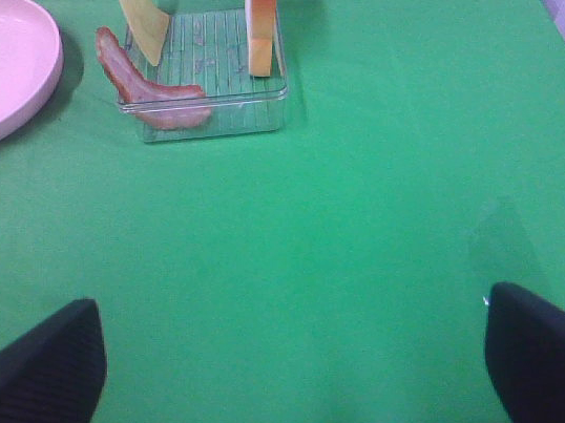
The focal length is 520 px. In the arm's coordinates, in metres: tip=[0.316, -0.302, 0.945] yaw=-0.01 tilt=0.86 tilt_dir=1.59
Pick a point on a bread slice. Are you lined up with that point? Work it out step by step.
Bread slice: at (255, 5)
Going straight down, the gripper lands at: (290, 420)
Gap right in the image ~ -0.024 m
Gap up in the image ~ 0.302 m
Image right, in the arm's axes = (cos(yaw), sin(yaw)) = (cos(-0.01), sin(-0.01)) = (1.000, -0.010)
Image up, in the arm's axes = (-sin(yaw), cos(yaw)) = (0.010, 1.000)
Move = gap right * image right + gap up * image up = -0.024 * (1.000, -0.010) + 0.302 * (0.010, 1.000) = (-0.021, 0.302) m
Target = tip + move = (0.316, -0.302) + (-0.021, 0.302) = (0.295, 0.000) m
Distance to move = sqrt((-0.021)**2 + 0.302**2) = 0.303 m
Lined up (within 0.02 m)? 0.303 >= 0.02, so no
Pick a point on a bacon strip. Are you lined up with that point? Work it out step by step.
Bacon strip: at (133, 88)
Going straight down, the gripper lands at: (290, 420)
Gap right in the image ~ -0.121 m
Gap up in the image ~ 0.242 m
Image right, in the arm's axes = (cos(yaw), sin(yaw)) = (cos(-0.01), sin(-0.01)) = (1.000, -0.010)
Image up, in the arm's axes = (-sin(yaw), cos(yaw)) = (0.010, 1.000)
Move = gap right * image right + gap up * image up = -0.121 * (1.000, -0.010) + 0.242 * (0.010, 1.000) = (-0.119, 0.243) m
Target = tip + move = (0.316, -0.302) + (-0.119, 0.243) = (0.197, -0.059) m
Distance to move = sqrt((-0.119)**2 + 0.243**2) = 0.271 m
Lined up (within 0.02 m)? 0.271 >= 0.02, so no
